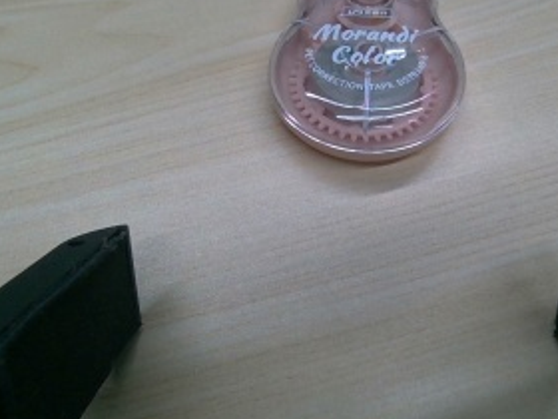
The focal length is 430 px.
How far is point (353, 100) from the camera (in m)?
0.109
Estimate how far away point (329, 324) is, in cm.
9.7
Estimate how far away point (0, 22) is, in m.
0.141
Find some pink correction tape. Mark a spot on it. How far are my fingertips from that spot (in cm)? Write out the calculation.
Where the fingertips would meet: at (345, 250), depth ≈ 11.4 cm
Pink correction tape: at (365, 60), depth ≈ 10.9 cm
Forward = object depth - fingertip depth = 10.9 - 11.4 = -0.5 cm
Right of the fingertips ≈ 0.5 cm
Down from the fingertips ≈ -4.8 cm
Straight-line distance = √(forward² + right² + down²) = √((-0.5)² + 0.5² + (-4.8)²) = 4.9 cm
